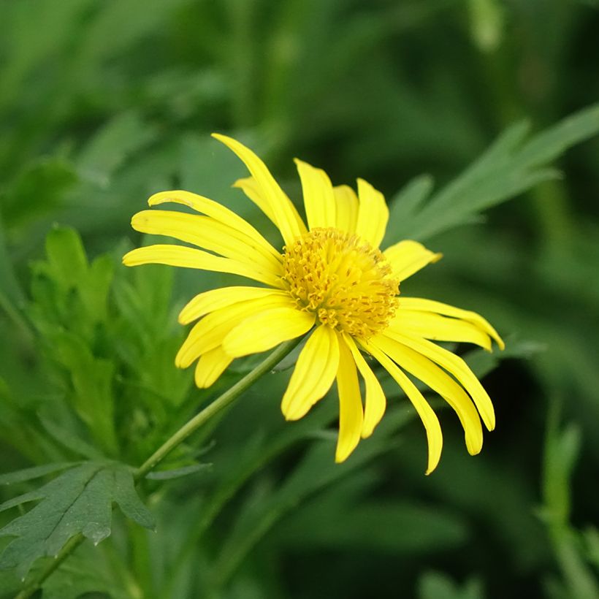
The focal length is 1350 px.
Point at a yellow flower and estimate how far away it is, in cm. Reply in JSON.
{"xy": [321, 303], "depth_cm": 18.5}
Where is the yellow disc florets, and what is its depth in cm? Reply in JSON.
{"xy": [341, 280], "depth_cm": 18.9}
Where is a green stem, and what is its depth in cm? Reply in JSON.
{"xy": [216, 406], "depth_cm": 16.8}
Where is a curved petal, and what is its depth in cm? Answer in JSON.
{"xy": [197, 261], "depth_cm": 17.1}
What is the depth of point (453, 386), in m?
0.180
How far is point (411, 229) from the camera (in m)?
0.219
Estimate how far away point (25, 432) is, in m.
0.198
